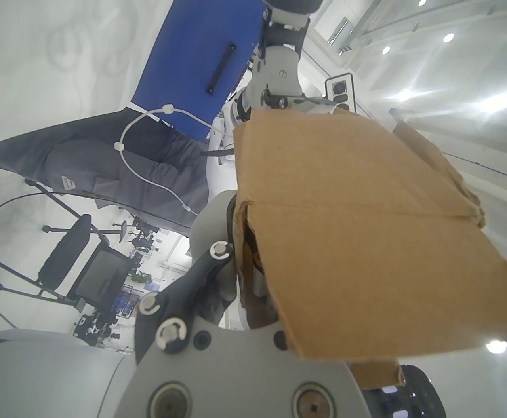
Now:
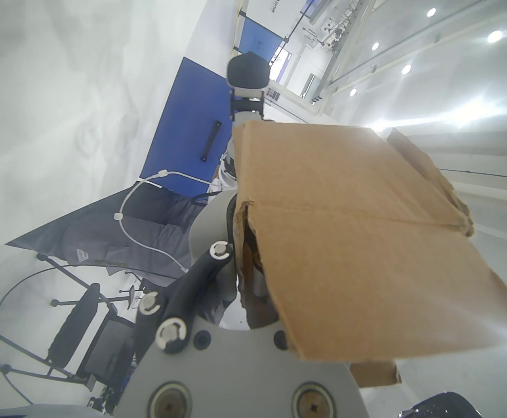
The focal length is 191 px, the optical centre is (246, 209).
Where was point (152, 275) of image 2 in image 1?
[144, 213]
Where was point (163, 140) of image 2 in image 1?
[164, 58]
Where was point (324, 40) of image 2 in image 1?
out of view
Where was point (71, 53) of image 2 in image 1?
out of view
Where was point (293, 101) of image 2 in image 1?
[319, 46]
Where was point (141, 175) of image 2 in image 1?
[133, 100]
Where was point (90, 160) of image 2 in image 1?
[68, 62]
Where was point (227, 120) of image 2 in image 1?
[246, 46]
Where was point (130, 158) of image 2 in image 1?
[121, 72]
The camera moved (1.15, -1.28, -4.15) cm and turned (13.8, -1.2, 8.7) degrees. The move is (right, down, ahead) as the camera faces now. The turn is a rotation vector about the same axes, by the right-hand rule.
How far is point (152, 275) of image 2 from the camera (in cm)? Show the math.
Same point in image 1: (144, 213)
Lens distortion: small
With the camera's turn undone = (144, 213) rotated by (-13.8, 1.2, -8.7) degrees = (150, 276)
Disparity in x = 150 − 152 = -2 px, too small to triangulate
Depth by eye ≈ 68.6 cm
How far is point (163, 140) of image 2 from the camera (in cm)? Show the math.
Same point in image 1: (164, 58)
Lens distortion: too large to triangulate
Depth by eye ≈ 57.9 cm
